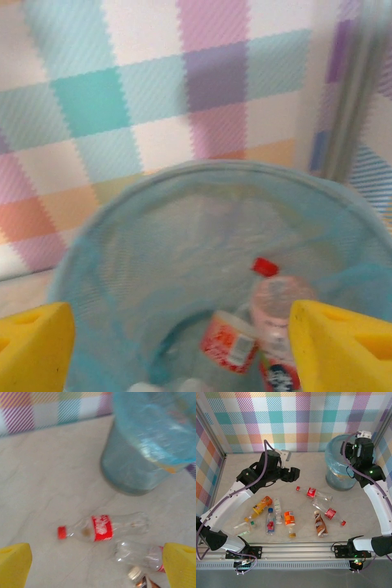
Prompt: Give me the depth of the red-labelled bottle at (228, 339). (in cm) Digits only.
Response: 36.1

Prompt: From where this photo was taken, how far away is the translucent blue liner at (161, 245)? (in cm) Digits only.
Response: 37.9

Prompt: So how far away from us is the pink bottle at (277, 304) in this picture? (in cm) Digits only.
Response: 31.3

Prompt: How far does the camera sit from the surface at (125, 268)? (in cm) Digits only.
Response: 33.6

